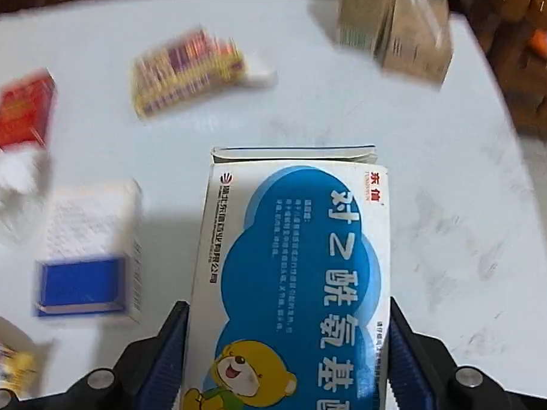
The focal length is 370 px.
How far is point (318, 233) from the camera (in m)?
0.106
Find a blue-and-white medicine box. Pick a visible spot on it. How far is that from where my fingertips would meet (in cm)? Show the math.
Where the fingertips would meet: pixel (290, 318), depth ≈ 12.9 cm
Blue-and-white medicine box: pixel (290, 329), depth ≈ 9.7 cm
Ahead = object depth − fingertip depth = 9.7 − 12.9 = -3.2 cm
Right of the fingertips ≈ 0.0 cm
Down from the fingertips ≈ -0.6 cm
Straight-line distance = √(ahead² + right² + down²) = √((-3.2)² + 0.0² + (-0.6)²) = 3.3 cm
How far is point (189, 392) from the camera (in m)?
0.093
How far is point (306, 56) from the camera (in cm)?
29.7
